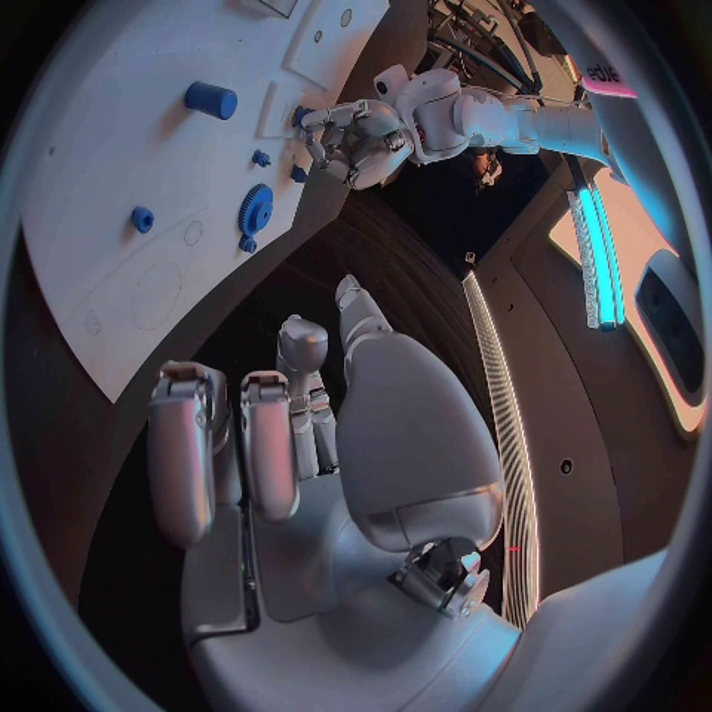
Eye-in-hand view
The distance between the camera and pixel (187,347) comes out to 24 cm.
The camera is separated from pixel (303,177) by 26 cm.
The vector from pixel (220,199) to pixel (187,347) has a length of 18 cm.
Pixel (518,393) is at a depth of 122 cm.
